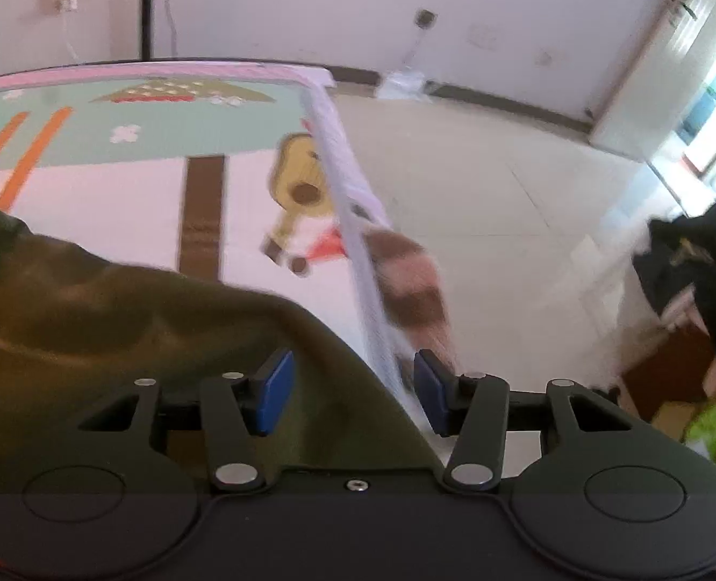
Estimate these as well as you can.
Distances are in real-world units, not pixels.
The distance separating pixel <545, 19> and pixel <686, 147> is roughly 2.3 m.
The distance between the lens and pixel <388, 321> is 0.3 m.
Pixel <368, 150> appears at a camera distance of 1.2 m.
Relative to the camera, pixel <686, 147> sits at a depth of 2.3 m.
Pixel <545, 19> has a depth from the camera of 1.2 m.
